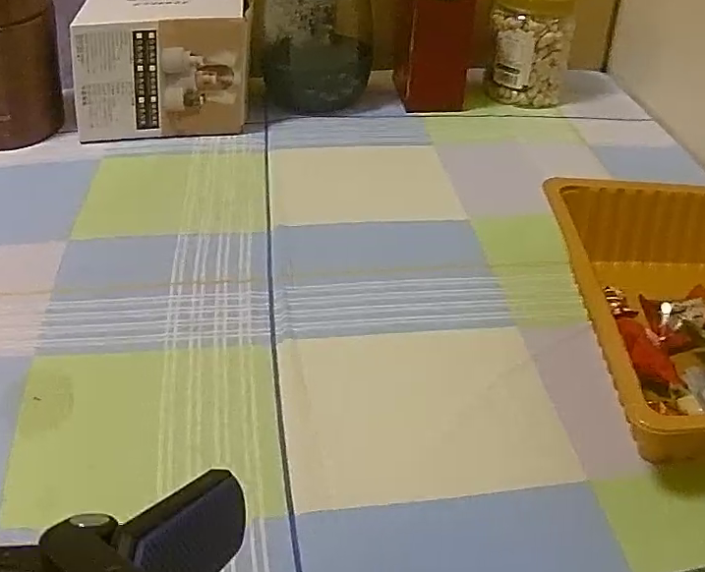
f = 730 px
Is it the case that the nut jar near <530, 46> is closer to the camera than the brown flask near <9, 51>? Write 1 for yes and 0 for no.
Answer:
0
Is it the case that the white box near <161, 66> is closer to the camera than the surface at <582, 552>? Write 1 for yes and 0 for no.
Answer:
0
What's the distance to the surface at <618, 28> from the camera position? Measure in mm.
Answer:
892 mm
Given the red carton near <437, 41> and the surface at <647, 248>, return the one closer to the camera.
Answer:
The surface at <647, 248>
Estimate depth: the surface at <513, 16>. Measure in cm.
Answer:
78 cm
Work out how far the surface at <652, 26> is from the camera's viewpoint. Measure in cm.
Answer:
81 cm
